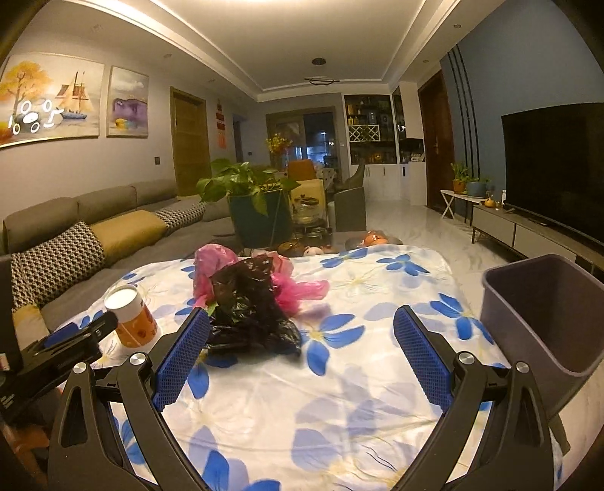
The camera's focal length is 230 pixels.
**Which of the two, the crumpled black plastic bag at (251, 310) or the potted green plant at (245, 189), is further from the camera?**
The potted green plant

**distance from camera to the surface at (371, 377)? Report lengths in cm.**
18.5 centimeters

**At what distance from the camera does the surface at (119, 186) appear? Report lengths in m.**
1.523 meters

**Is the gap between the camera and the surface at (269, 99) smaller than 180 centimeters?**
No

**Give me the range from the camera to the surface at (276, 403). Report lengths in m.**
0.183 meters

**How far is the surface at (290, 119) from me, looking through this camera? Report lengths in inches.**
182.3 inches

